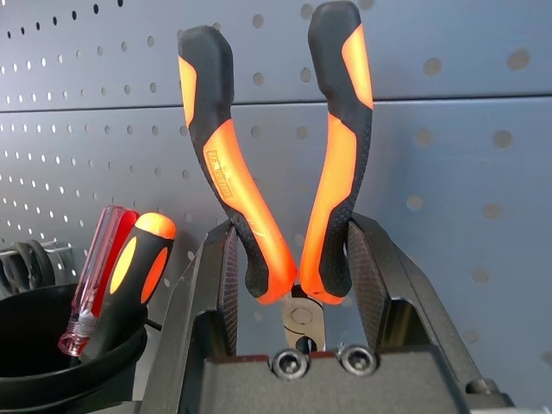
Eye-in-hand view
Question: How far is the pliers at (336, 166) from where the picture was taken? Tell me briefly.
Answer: Its depth is about 9.5 centimetres.

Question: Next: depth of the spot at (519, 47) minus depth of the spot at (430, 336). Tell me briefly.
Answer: About 6.8 centimetres.

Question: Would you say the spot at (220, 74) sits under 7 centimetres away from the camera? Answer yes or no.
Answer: No

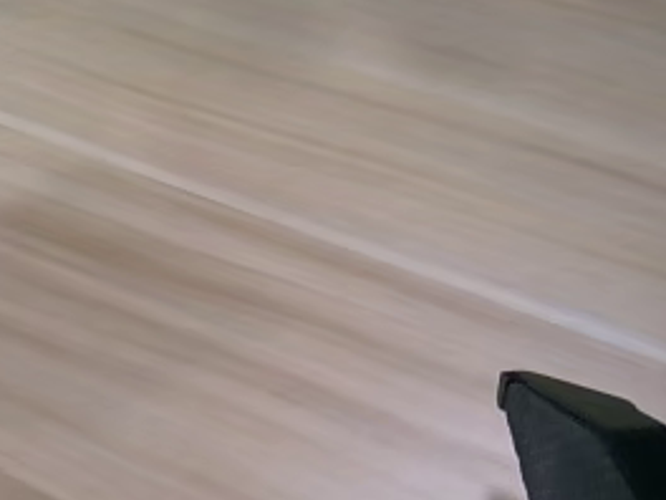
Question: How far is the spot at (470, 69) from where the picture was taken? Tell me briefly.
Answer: Its depth is about 26.1 centimetres.

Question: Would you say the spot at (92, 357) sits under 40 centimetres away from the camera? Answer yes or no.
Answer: Yes

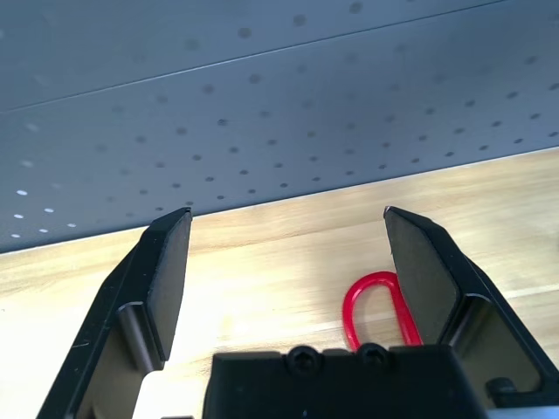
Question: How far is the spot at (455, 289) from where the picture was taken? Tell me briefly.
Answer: Its depth is about 8.4 centimetres.

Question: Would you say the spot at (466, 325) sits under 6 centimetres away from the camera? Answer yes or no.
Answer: No

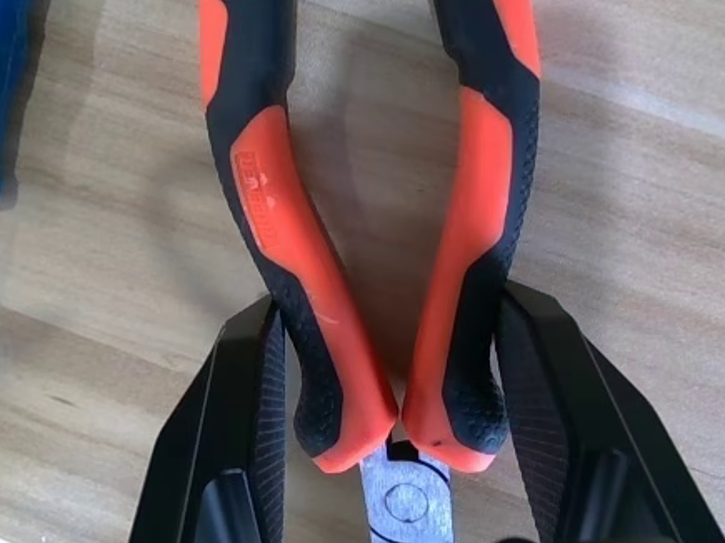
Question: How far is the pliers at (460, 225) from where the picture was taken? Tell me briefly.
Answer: Its depth is about 11.8 centimetres.

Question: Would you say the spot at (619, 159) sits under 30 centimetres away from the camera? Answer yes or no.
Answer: Yes

